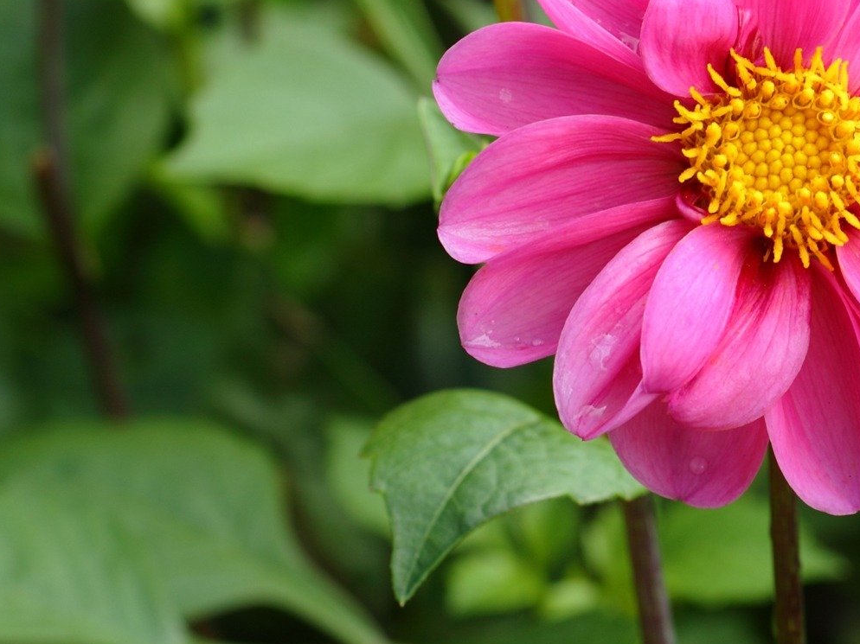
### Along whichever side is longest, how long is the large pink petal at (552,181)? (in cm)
2.6

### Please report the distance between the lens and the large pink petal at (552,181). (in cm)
24.0

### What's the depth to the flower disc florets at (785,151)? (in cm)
24.8

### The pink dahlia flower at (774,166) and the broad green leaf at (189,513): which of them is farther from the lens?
broad green leaf

